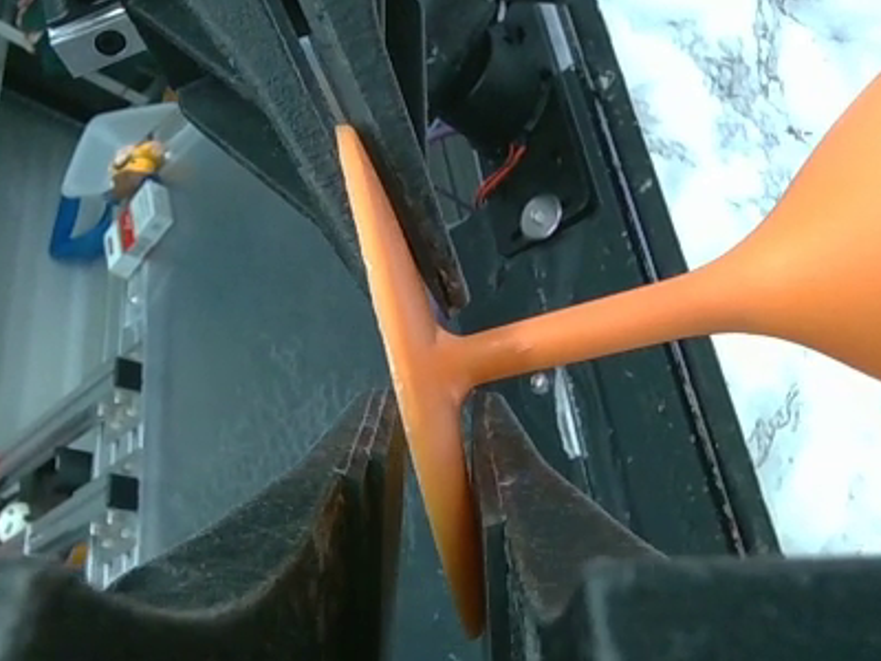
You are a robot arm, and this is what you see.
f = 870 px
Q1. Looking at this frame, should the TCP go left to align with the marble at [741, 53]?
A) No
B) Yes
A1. A

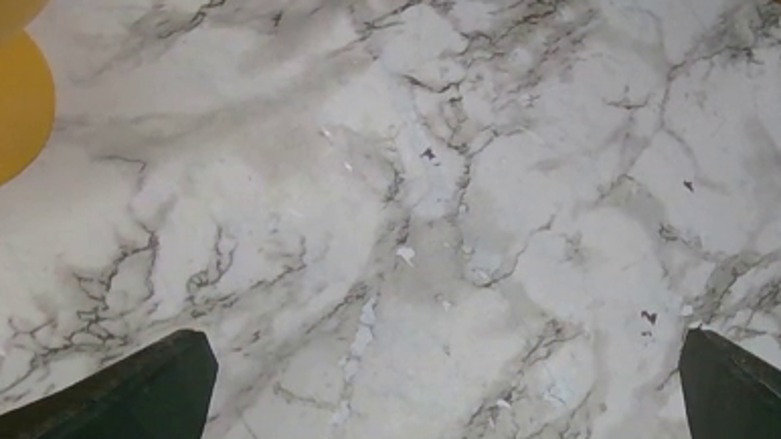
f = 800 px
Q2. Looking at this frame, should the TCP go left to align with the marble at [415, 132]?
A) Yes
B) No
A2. A

